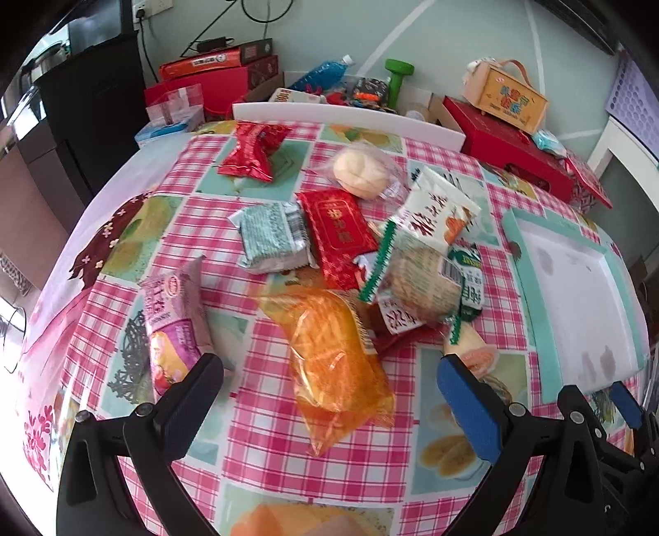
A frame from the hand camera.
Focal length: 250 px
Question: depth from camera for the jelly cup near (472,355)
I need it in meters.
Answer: 0.147 meters

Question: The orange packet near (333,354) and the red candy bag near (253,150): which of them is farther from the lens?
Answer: The red candy bag

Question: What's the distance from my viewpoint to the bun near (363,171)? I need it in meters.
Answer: 0.226 meters

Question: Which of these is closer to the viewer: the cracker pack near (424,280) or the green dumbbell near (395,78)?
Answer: The cracker pack

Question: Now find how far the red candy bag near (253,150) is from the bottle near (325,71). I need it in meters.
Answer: 0.431 meters

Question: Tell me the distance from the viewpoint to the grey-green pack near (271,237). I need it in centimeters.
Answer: 19.7 centimeters

